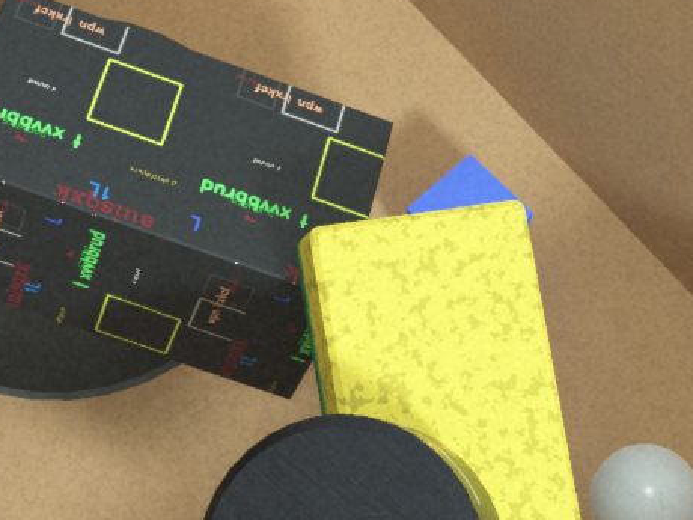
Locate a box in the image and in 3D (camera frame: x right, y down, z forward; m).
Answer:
[143, 190], at (-0.064, -0.022, 0.613)

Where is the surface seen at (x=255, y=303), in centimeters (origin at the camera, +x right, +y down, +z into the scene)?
(-2.9, 1.4, 62.7)

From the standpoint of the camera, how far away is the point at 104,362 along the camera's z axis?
28.13 inches

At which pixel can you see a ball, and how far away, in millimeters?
(645, 499), 674 millimeters

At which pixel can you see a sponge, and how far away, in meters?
[448, 350], 0.590 meters

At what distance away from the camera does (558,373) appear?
28.84 inches

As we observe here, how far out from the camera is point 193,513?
70.7cm

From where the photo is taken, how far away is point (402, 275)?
0.591m

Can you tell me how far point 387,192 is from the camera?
2.494ft

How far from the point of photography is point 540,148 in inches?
30.29

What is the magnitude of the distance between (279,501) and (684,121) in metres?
0.213

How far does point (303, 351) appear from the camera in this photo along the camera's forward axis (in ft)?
2.117

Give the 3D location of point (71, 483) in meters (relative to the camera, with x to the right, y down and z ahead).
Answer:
(-0.101, 0.082, 0.710)

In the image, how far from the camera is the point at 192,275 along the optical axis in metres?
0.621
